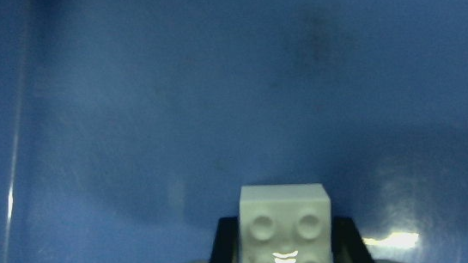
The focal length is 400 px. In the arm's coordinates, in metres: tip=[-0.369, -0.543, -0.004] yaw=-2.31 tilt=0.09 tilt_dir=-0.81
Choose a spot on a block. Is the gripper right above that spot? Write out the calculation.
Block: at (284, 217)
Spot straight below the gripper: (289, 237)
Error right in the picture: about -0.003 m
Error up in the picture: about 0.015 m
Picture right, in the arm's axes = (cos(yaw), sin(yaw)) = (cos(-2.31), sin(-2.31)) = (-0.674, -0.739)
Picture up, in the arm's axes = (-sin(yaw), cos(yaw)) = (0.739, -0.674)
Move = error right * picture right + error up * picture up = -0.003 * (-0.674, -0.739) + 0.015 * (0.739, -0.674) = (0.013, -0.008) m
New position = tip + move = (-0.369, -0.543) + (0.013, -0.008) = (-0.356, -0.551) m
Length of the move = sqrt(0.013^2 + (-0.008)^2) = 0.015 m
Lined up (within 0.02 m)? 0.015 < 0.02, so yes
